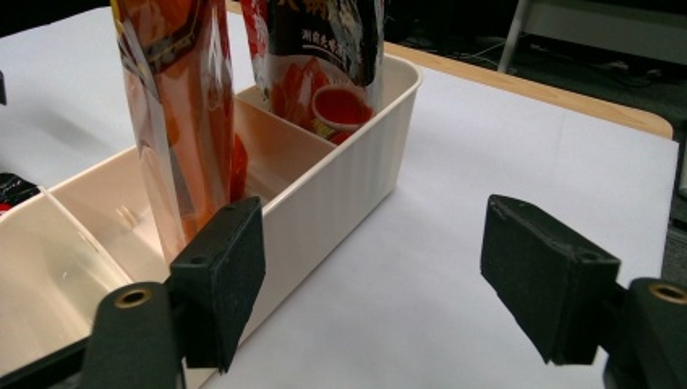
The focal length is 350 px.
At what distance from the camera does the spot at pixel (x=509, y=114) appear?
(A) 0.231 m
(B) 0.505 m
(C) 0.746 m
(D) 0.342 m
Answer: D
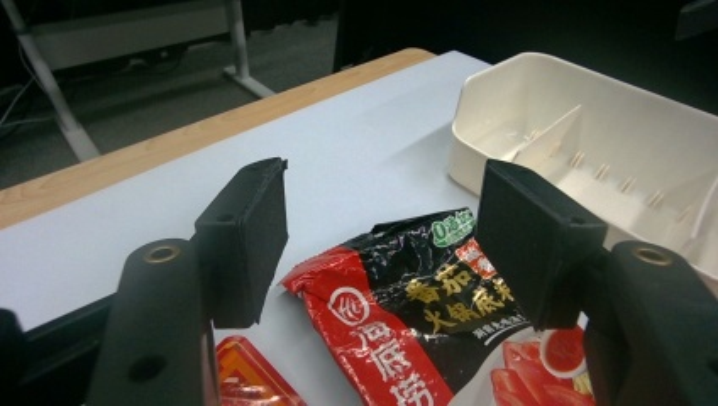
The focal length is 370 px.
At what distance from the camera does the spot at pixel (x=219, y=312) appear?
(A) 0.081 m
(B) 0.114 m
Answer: A
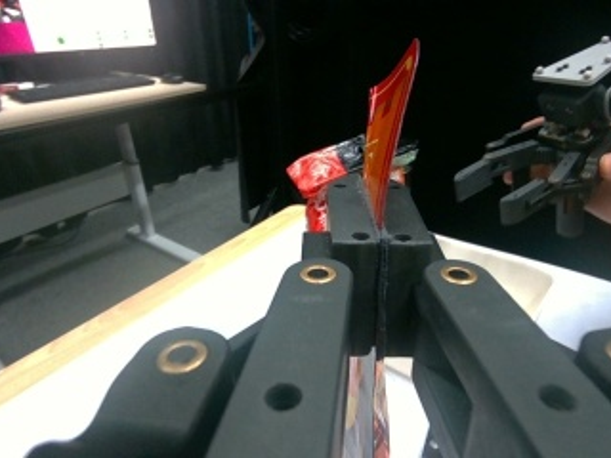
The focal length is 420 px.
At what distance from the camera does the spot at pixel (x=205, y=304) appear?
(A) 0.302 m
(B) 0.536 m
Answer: B
